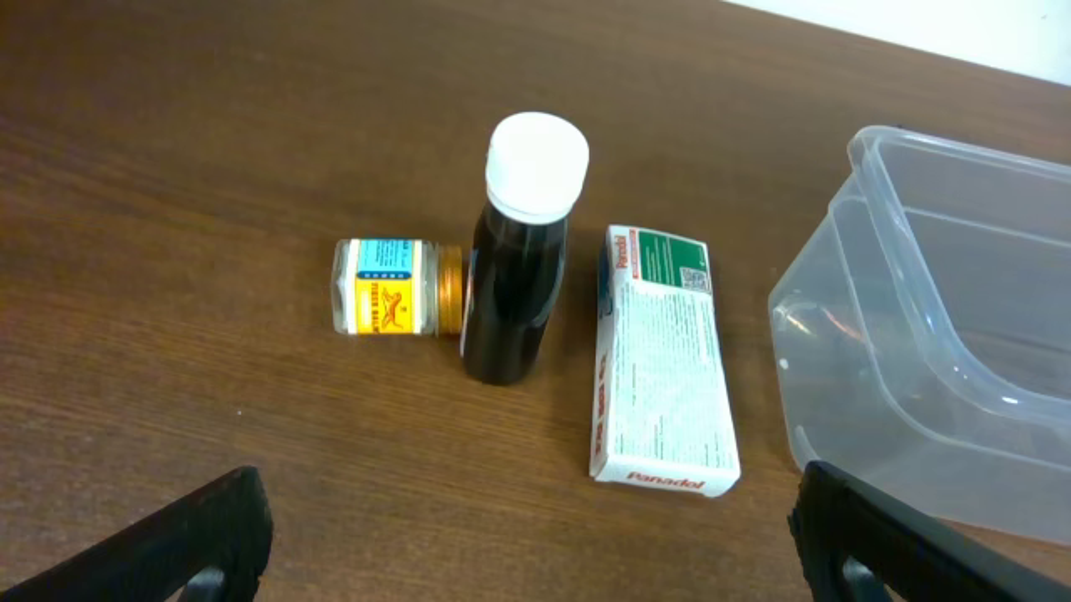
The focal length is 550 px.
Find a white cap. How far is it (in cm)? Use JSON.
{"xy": [538, 156], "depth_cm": 16.0}
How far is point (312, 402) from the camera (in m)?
0.216
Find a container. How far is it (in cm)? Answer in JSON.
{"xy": [921, 300], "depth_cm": 17.4}
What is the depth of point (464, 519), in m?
0.200
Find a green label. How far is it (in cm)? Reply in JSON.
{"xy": [675, 266], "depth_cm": 25.6}
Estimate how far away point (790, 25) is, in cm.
52.8
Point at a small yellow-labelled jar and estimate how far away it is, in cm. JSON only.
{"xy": [395, 275], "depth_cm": 21.1}
